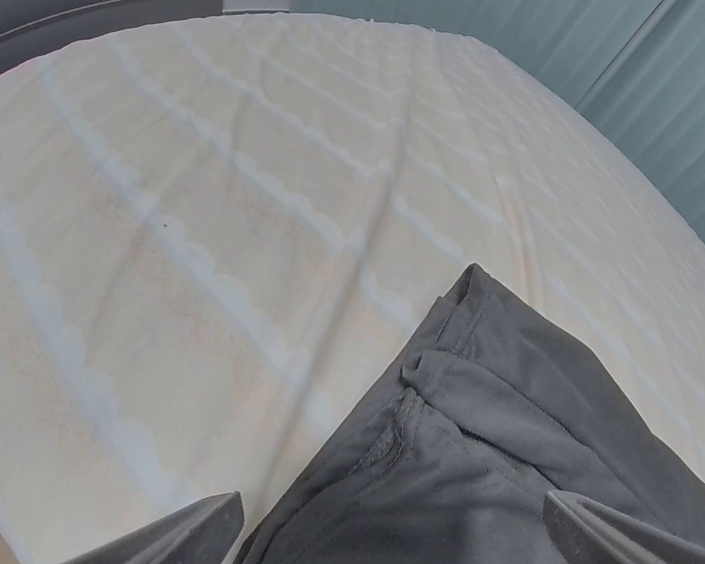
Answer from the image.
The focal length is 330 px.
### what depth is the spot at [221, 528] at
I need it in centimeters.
7.3

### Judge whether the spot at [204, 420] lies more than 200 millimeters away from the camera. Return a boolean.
False

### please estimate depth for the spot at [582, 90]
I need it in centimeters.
108.6

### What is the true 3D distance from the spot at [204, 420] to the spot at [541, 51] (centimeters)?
166.7

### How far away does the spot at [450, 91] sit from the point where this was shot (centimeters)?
46.4

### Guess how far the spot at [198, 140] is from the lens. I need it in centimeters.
23.4

